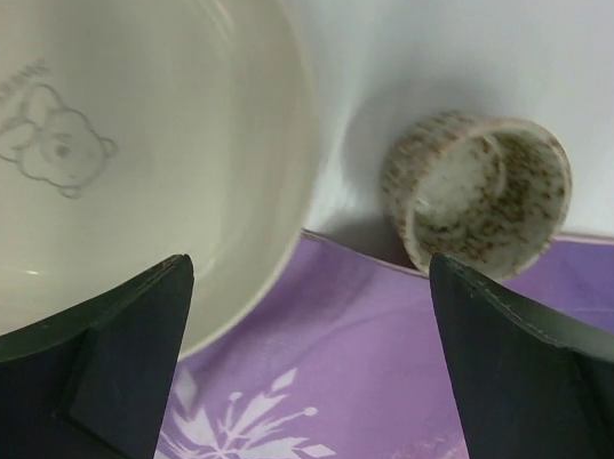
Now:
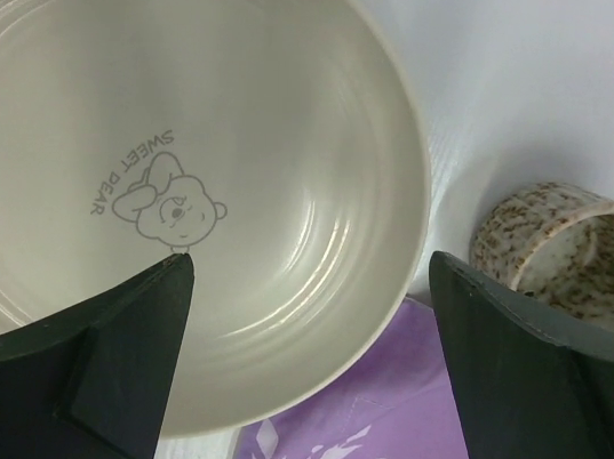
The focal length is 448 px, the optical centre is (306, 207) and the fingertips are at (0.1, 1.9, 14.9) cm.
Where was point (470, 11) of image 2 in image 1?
out of view
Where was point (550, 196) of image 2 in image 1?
[448, 121]
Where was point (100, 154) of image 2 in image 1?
out of view
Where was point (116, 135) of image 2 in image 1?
out of view
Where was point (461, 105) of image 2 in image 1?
[353, 33]
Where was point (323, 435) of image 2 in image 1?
[238, 381]
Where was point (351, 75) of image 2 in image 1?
[233, 5]
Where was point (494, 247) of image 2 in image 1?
[396, 175]
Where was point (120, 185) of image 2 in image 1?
out of view
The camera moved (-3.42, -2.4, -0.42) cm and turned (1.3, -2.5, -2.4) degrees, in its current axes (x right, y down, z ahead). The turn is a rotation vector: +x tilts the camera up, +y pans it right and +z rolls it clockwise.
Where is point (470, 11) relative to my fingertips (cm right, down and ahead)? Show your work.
In image 1: out of view, so can't triangulate
Estimated depth ~ 16.8 cm
Right of the camera = (x - centre x) * depth / focal length = (470 - 306) * 16.8 / 448 = 6.2 cm
Down from the camera = (y - centre y) * depth / focal length = (11 - 207) * 16.8 / 448 = -7.4 cm
Offset = (right, down, depth) - fingertips = (6.2, -7.4, 16.8) - (0.1, 1.9, 14.9) = (6.1, -9.3, 1.9) cm
Between the fingers? no
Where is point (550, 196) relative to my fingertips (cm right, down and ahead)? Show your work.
In image 1: (448, 121)
Lens distortion: small
Corrected for the turn = (448, 121) rotated by (-1.3, 2.5, 2.4) degrees = (473, 137)
Parallax in x = 473 - 550 = -77 px
Pixels from centre = 473 - 306 = 167 px
Depth = (focal length * move right - pixels from centre * move ahead) / parallax = (448 * (-3.42) - 167 * (-0.42)) / (-77) = (-1532.16 - (-70.14)) / (-77) = -1462.02 / (-77) = 19.0 cm
Right of the camera = (x - centre x) * depth / focal length = (550 - 306) * 19.0 / 448 = 10.3 cm
Down from the camera = (y - centre y) * depth / focal length = (196 - 207) * 19.0 / 448 = -0.5 cm
Offset = (right, down, depth) - fingertips = (10.3, -0.5, 19.0) - (0.1, 1.9, 14.9) = (10.2, -2.4, 4.1) cm
Between the fingers? no
